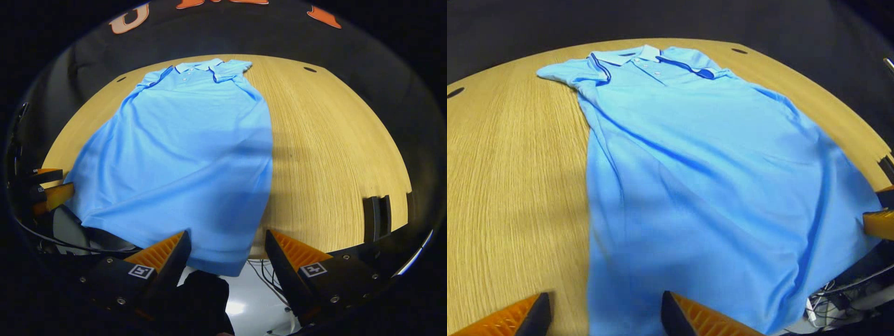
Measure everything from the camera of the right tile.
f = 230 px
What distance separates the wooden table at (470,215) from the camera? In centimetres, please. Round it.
approximately 15 cm
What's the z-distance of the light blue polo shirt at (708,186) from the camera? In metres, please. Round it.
approximately 0.21 m
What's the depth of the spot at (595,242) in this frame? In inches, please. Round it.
approximately 6 in
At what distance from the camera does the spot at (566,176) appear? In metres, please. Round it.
approximately 0.20 m
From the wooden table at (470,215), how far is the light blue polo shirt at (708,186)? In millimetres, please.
approximately 230 mm
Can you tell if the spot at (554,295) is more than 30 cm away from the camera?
no
